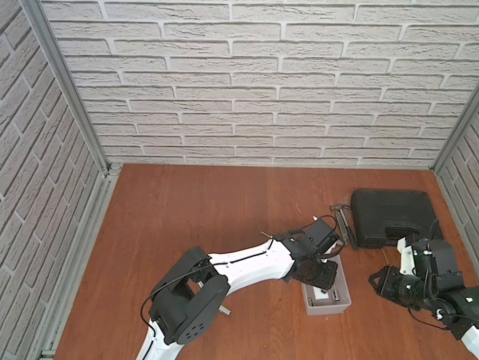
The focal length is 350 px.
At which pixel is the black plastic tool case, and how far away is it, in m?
(374, 212), 1.052 m
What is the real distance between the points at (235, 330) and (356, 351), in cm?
29.8
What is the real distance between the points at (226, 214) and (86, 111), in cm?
54.1
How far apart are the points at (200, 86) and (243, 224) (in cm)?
43.0
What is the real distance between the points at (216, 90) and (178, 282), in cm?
67.3
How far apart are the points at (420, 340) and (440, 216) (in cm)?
42.1
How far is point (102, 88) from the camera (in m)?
1.031
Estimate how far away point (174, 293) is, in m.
0.544
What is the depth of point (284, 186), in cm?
118.3
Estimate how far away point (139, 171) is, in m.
1.229
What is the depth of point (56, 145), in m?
0.978
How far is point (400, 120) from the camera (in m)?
1.126
